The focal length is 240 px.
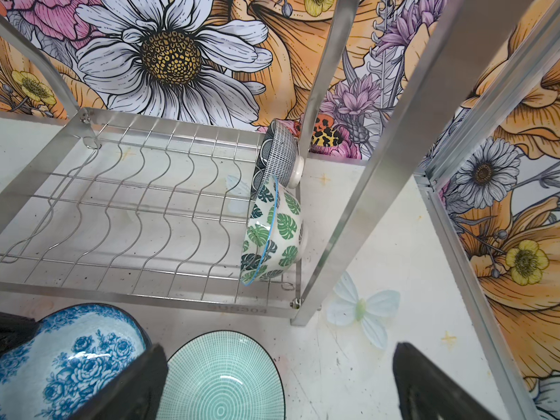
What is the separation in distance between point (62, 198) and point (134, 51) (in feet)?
0.829

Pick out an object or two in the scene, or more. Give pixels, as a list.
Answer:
- dish rack (238,308)

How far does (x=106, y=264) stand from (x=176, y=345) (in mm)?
145

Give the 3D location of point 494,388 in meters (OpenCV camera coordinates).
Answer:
(0.270, 0.210, 0.283)

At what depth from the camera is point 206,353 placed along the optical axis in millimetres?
217

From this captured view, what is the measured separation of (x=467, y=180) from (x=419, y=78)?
0.517 m

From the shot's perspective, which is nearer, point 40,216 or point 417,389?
point 417,389

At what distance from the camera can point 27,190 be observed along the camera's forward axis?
31.0 centimetres

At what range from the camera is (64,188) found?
37.6 centimetres

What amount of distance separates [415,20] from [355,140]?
0.664 feet

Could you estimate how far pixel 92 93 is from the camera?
46.2 cm

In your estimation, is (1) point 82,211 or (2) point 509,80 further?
(2) point 509,80

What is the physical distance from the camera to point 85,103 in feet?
1.568

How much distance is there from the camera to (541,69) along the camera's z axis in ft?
1.217

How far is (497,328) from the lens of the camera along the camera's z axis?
366mm

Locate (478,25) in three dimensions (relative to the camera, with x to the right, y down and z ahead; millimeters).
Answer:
(60, -52, 74)

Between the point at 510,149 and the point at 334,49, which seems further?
the point at 510,149

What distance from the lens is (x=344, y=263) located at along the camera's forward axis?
7.05 inches
